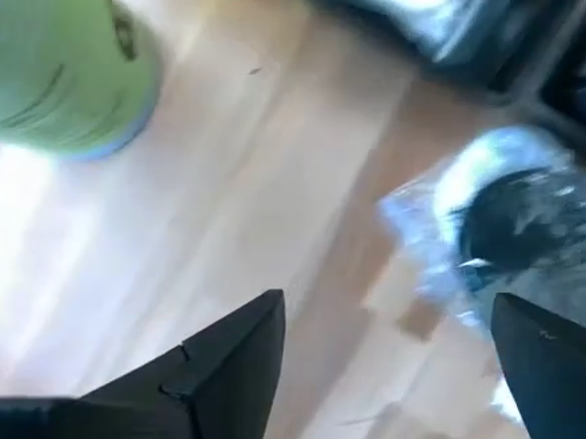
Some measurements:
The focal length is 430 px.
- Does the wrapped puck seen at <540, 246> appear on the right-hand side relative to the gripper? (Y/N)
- Y.
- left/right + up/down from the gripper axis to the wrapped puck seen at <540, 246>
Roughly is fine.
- 87 mm to the right, then 21 mm down.
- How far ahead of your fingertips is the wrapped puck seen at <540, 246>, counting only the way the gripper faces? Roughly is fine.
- 110 mm.
